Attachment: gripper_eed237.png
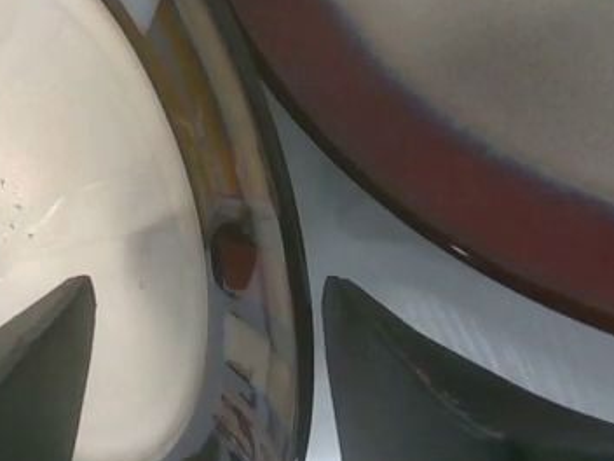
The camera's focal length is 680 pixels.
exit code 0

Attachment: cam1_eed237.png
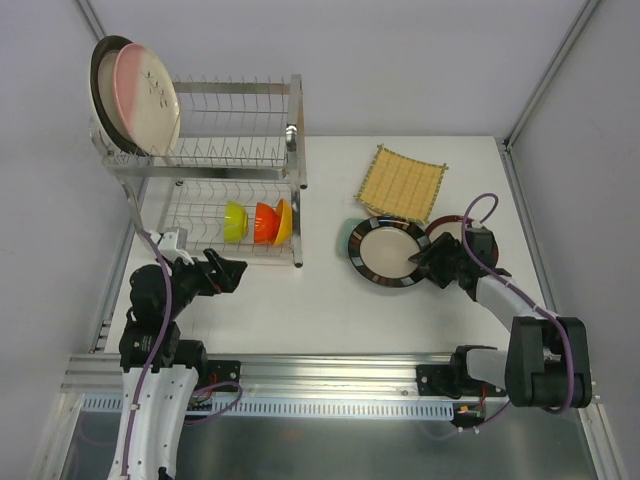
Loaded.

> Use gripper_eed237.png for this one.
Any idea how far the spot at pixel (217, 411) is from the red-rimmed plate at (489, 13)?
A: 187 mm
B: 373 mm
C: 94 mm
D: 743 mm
C: 94 mm
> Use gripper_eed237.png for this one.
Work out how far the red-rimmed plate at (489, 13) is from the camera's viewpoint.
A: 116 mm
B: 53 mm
A: 116 mm
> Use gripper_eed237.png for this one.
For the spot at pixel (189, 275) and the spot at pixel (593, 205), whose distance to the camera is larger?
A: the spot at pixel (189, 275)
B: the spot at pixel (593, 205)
A: the spot at pixel (189, 275)
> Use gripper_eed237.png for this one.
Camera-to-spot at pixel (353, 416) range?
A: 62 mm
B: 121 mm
B: 121 mm
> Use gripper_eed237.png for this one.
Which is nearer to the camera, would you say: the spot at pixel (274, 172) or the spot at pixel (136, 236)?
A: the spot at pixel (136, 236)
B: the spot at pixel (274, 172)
B: the spot at pixel (274, 172)
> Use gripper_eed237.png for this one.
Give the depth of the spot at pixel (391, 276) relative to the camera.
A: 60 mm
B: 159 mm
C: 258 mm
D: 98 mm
B: 159 mm
